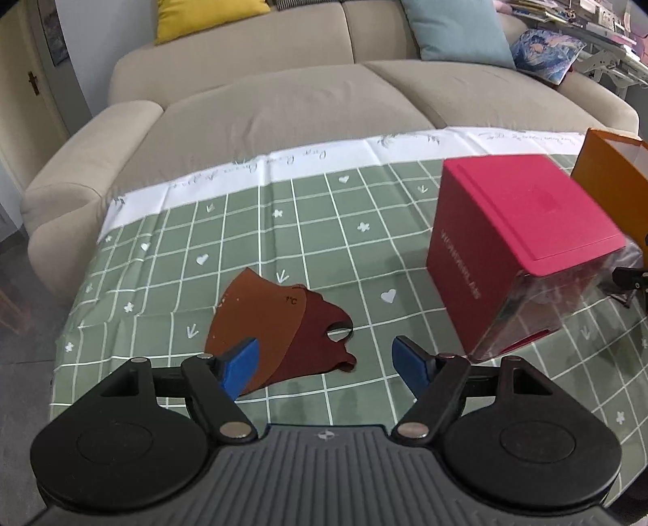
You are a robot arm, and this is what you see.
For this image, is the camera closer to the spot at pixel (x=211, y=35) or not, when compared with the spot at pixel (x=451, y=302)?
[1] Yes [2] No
[2] No
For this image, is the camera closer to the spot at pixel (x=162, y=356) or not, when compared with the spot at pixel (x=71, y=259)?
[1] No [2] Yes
[2] Yes
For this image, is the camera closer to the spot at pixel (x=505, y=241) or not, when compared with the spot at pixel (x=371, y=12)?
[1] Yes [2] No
[1] Yes
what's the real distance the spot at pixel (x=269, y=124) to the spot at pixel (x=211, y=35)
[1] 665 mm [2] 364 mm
[1] 665 mm
